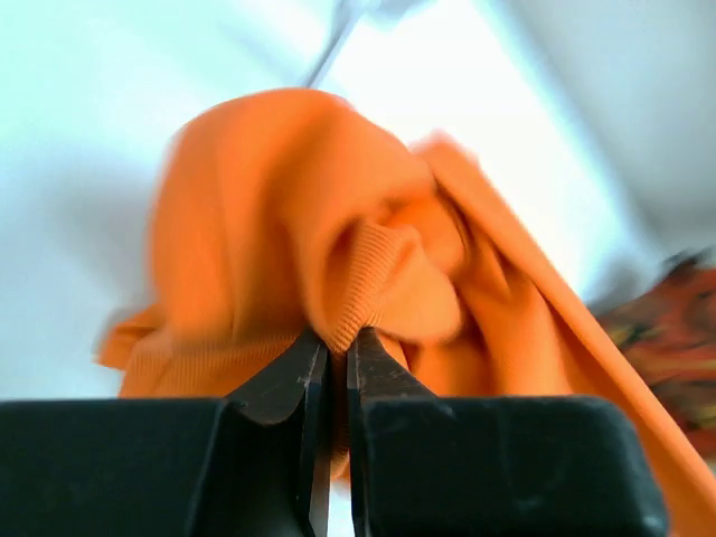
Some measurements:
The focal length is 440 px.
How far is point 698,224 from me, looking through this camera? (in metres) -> Approximately 0.746 metres.
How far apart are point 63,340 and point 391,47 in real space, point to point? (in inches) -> ~15.6 inches
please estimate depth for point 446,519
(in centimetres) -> The depth is 2.9 centimetres.
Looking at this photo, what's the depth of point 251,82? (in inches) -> The camera is 14.4 inches from point 251,82.
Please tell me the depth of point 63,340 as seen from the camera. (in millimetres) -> 299 millimetres, roughly.
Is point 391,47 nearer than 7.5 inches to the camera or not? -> No
